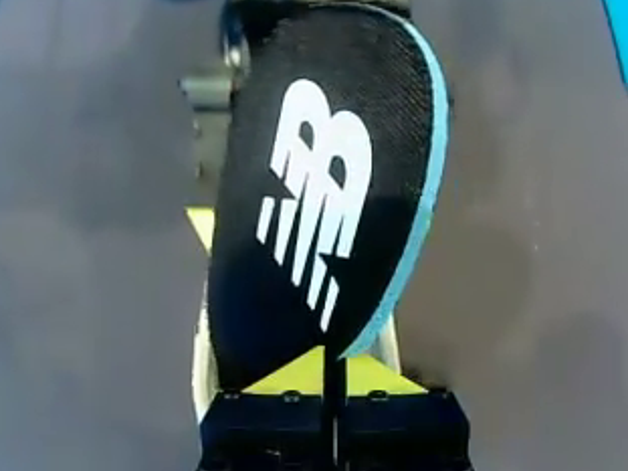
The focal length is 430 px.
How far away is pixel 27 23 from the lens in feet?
0.930

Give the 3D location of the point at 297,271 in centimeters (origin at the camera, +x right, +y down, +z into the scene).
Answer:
(-0.4, 1.0, 11.3)

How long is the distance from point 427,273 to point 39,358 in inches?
10.77

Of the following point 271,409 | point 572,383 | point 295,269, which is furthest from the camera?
point 572,383

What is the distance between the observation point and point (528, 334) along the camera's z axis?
9.37 inches

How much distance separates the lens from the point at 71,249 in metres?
0.259

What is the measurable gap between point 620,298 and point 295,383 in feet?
0.836

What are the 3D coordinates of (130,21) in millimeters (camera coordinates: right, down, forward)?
(-144, -160, 275)

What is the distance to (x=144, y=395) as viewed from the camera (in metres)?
0.247

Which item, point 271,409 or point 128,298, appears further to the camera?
point 128,298

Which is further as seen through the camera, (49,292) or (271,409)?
(49,292)

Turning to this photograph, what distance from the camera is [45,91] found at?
0.898 ft

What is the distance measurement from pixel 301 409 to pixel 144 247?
0.201 meters

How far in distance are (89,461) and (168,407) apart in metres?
0.087

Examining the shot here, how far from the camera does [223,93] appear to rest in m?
0.189

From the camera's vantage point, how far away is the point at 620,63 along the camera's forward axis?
25.1cm

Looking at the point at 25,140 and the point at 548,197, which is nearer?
the point at 548,197

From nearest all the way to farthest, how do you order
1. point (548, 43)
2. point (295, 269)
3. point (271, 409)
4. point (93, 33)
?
1. point (271, 409)
2. point (295, 269)
3. point (548, 43)
4. point (93, 33)

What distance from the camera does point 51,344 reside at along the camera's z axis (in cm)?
25.3

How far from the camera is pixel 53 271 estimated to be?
0.847 ft

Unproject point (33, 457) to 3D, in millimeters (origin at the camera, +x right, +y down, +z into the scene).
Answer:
(-218, 178, 244)

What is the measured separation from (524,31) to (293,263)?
0.265m

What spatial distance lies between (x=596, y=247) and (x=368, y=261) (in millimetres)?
226
